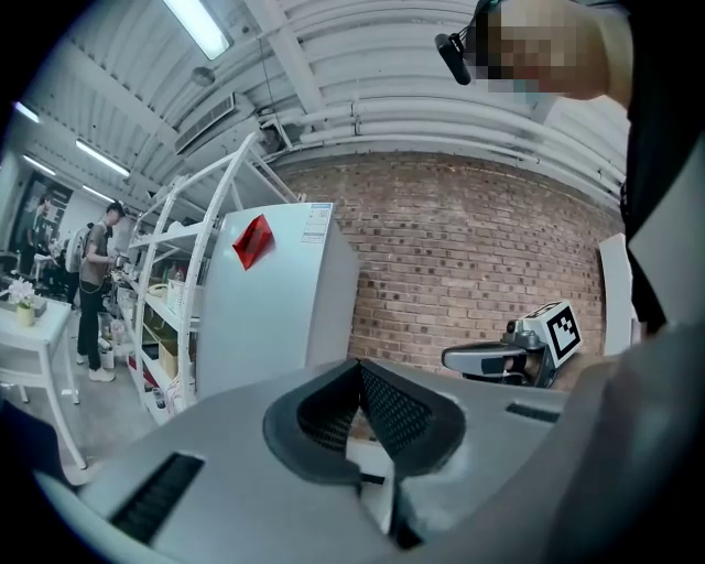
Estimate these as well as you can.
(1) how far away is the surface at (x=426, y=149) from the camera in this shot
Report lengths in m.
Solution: The camera is 1.135 m from the surface at (x=426, y=149).
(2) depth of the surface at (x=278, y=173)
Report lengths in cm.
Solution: Close to 144.5 cm.
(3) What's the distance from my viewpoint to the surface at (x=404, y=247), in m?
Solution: Roughly 1.026 m.
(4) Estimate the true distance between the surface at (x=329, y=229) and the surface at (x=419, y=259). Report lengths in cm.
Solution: That's roughly 69.7 cm.
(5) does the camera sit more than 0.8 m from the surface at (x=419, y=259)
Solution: yes
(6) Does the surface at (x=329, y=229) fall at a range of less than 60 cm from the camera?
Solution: yes
